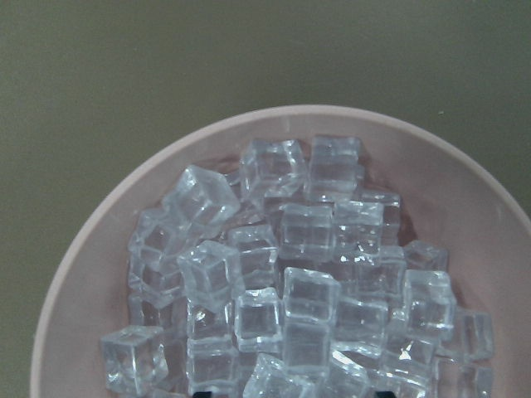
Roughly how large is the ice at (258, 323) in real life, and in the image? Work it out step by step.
True span ≈ 2.7 cm
Edge pixels: (258, 290), (258, 351)
Span in pixels = 351 − 290 = 61 px
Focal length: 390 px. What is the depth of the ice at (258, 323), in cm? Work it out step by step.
Distance = focal length × true span / span in pixels = 390 × 2.7 / 61 = 17.3 cm
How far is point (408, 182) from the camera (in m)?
0.180
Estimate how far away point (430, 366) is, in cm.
17.9
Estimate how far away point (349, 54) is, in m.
0.248
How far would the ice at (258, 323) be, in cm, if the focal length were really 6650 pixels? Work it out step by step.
Distance = focal length × true span / span in pixels = 6650 × 2.7 / 61 = 294.3 cm
